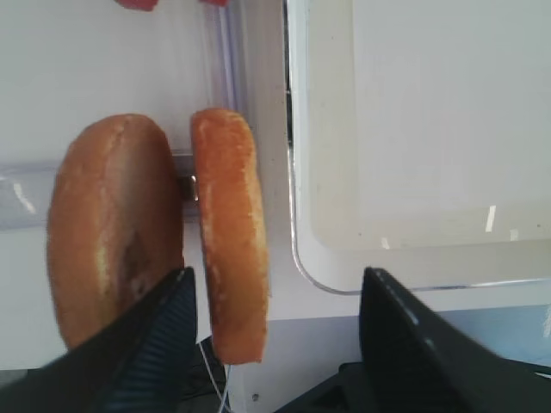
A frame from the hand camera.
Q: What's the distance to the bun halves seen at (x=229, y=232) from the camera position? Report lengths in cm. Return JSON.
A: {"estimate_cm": 11.6}
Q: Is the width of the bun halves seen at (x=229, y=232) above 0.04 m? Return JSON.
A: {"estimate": false}
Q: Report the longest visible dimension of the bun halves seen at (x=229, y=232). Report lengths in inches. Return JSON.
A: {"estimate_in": 3.2}
